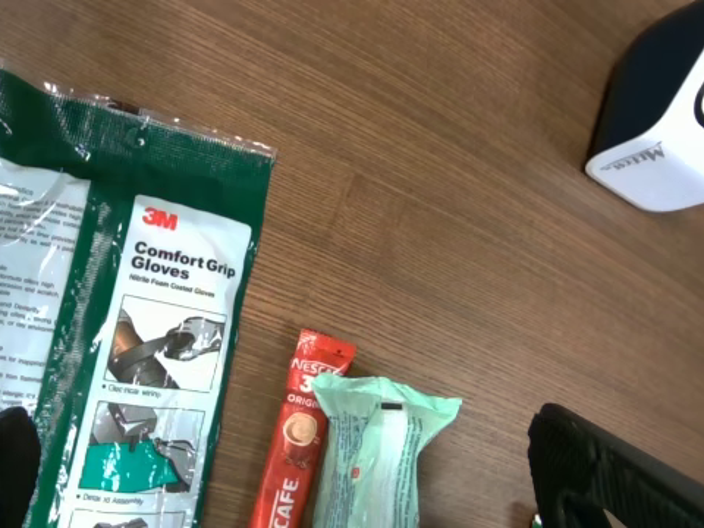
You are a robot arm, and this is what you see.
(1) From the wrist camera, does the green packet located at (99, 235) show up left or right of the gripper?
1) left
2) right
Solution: 1
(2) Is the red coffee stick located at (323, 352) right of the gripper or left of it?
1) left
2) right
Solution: 2
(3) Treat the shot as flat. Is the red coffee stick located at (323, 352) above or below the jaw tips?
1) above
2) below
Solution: 1
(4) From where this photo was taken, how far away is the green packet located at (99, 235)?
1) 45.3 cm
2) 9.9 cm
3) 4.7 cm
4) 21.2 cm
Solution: 4
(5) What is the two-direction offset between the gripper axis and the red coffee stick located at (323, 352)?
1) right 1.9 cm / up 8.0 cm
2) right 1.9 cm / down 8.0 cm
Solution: 2
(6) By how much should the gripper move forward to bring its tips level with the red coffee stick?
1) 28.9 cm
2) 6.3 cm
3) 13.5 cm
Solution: 3
